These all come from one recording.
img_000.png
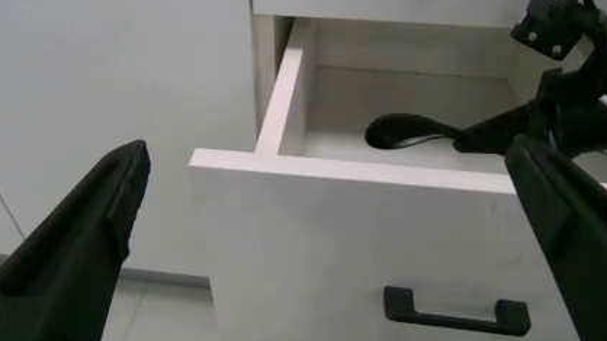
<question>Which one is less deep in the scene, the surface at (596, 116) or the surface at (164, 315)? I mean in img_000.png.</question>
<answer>the surface at (596, 116)</answer>
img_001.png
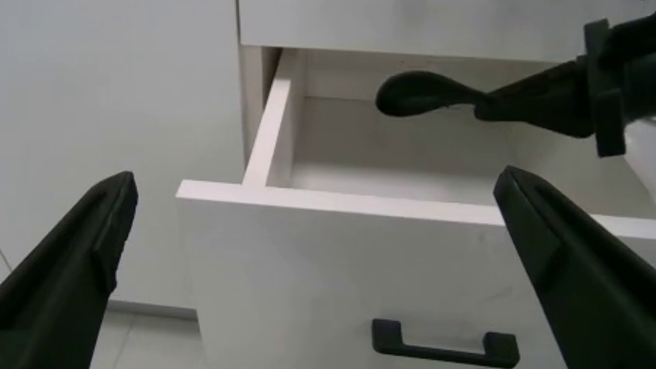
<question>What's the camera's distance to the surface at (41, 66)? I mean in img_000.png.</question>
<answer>520 mm</answer>
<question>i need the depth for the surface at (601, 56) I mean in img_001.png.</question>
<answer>307 mm</answer>
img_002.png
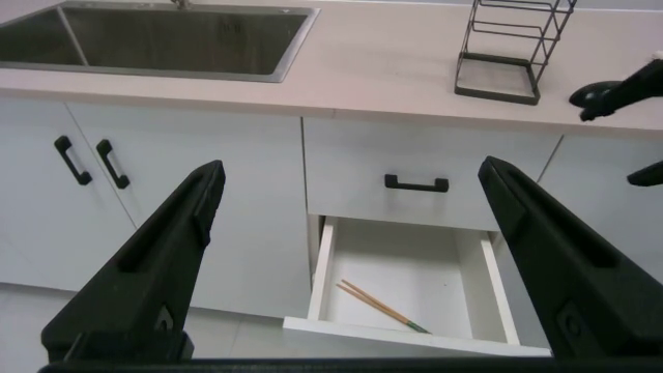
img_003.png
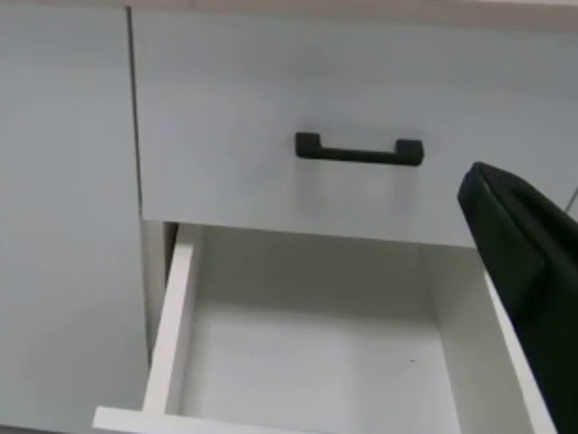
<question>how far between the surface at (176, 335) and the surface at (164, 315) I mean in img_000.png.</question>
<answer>42 mm</answer>
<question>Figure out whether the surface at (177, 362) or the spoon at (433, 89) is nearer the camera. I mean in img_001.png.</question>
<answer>the spoon at (433, 89)</answer>
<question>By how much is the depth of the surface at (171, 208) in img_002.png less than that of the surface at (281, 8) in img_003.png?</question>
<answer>334 mm</answer>
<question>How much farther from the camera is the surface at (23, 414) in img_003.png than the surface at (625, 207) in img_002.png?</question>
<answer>256 mm</answer>
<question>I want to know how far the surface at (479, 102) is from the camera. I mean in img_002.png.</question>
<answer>492 mm</answer>
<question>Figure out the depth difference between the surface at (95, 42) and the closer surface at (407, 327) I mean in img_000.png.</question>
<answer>118 mm</answer>
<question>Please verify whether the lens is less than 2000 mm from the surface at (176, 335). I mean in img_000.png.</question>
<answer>yes</answer>
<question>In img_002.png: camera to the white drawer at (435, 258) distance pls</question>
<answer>783 mm</answer>
